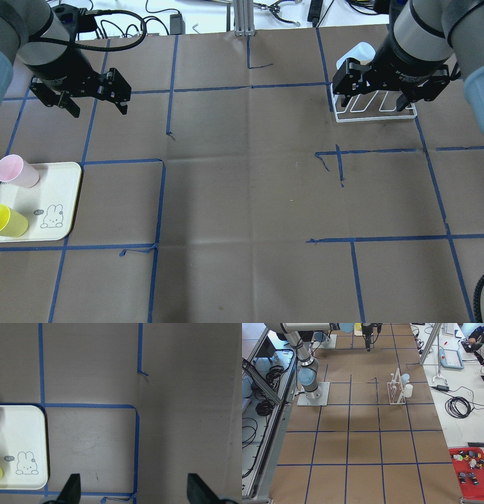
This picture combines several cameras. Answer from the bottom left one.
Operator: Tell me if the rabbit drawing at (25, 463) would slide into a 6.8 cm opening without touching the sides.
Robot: Yes.
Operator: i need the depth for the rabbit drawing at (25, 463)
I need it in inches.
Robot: 18.1
